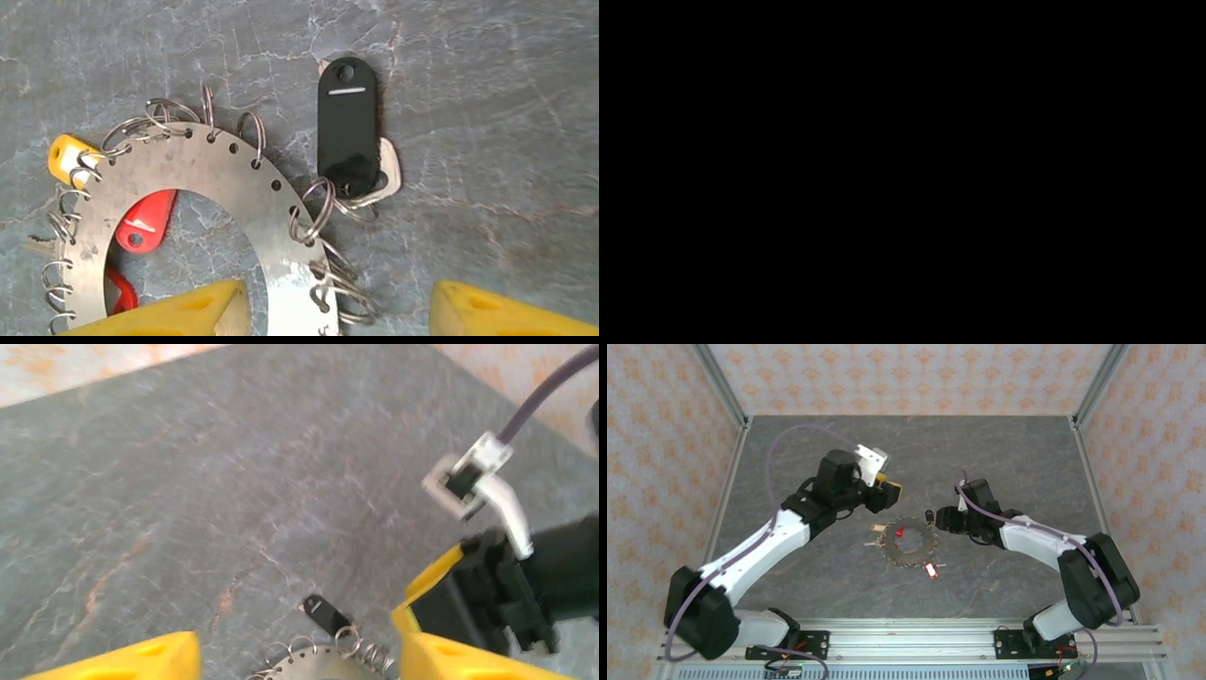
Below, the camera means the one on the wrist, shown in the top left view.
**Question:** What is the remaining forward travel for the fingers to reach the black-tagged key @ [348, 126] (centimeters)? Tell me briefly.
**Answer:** 6.8 centimetres forward.

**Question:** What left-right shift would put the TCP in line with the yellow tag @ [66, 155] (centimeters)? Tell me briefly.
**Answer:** Roughly 13.9 centimetres left for the yellow tag @ [66, 155].

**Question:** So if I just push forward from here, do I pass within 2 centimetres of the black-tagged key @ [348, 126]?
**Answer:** yes

